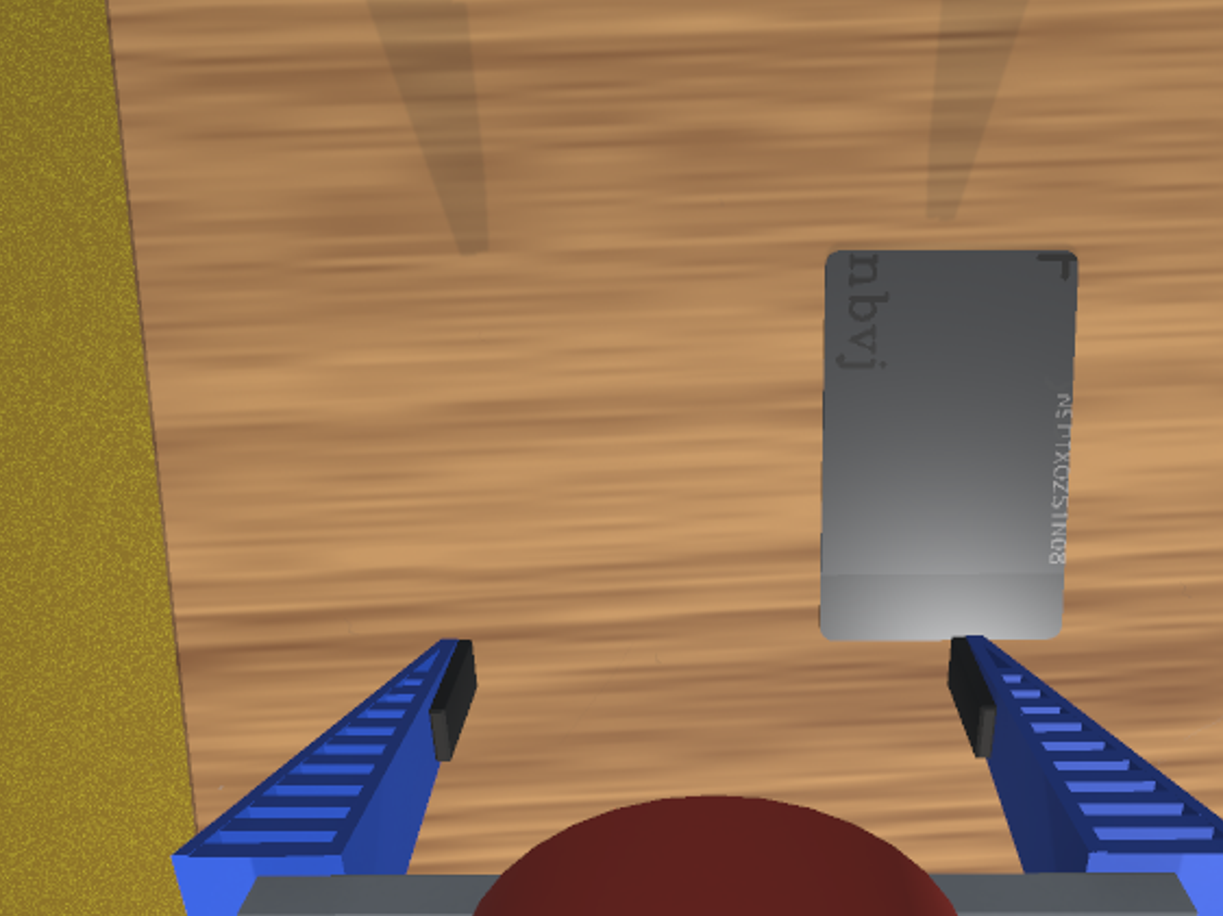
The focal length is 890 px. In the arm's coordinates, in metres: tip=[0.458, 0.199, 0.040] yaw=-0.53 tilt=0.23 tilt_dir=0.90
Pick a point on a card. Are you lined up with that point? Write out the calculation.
Card: pixel (945, 442)
Where the gripper would land: (704, 577)
Error right in the picture ≈ 0.052 m
Error up in the picture ≈ 0.029 m
Picture right, in the arm's axes = (cos(yaw), sin(yaw)) = (cos(-0.53), sin(-0.53)) = (0.863, -0.506)
Picture up, in the arm's axes = (-sin(yaw), cos(yaw)) = (0.506, 0.863)
Move = error right × picture right + error up × picture up = 0.052 × (0.863, -0.506) + 0.029 × (0.506, 0.863) = (0.060, -0.001) m
New position = tip + move = (0.458, 0.199) + (0.060, -0.001) = (0.518, 0.198) m
Length of the move = √(0.060² + (-0.001)²) = 0.060 m
Lined up (within 0.02 m)? 0.060 ≥ 0.02, so no
